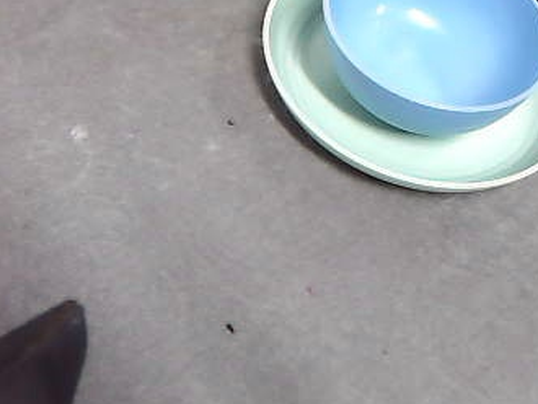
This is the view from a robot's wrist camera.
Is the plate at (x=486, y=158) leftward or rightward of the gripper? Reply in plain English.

Right, no doubt.

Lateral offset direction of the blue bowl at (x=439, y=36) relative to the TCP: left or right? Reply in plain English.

Right!

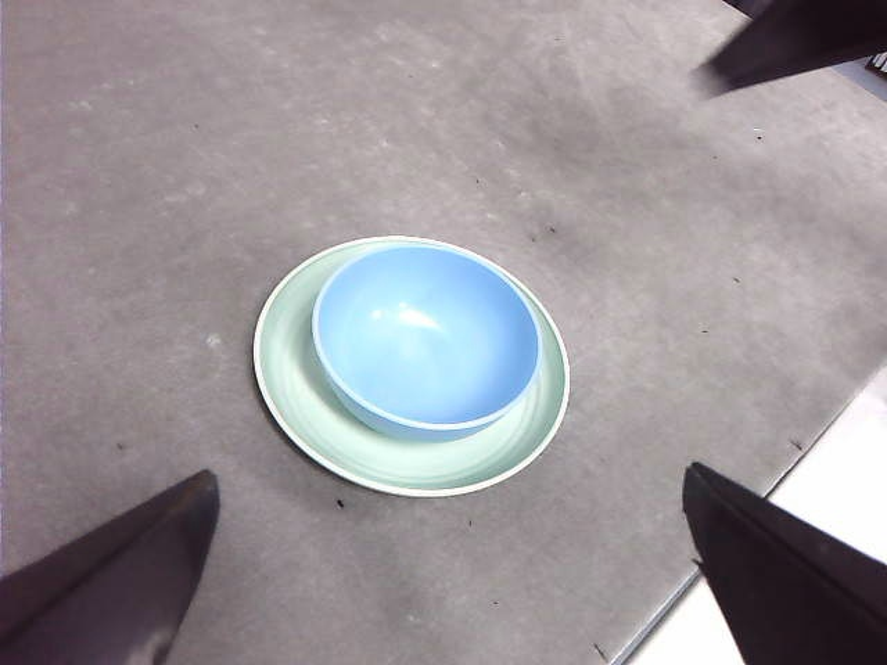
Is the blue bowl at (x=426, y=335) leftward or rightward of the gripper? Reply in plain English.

Left, no doubt.

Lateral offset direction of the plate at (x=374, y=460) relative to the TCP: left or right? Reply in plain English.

Left!

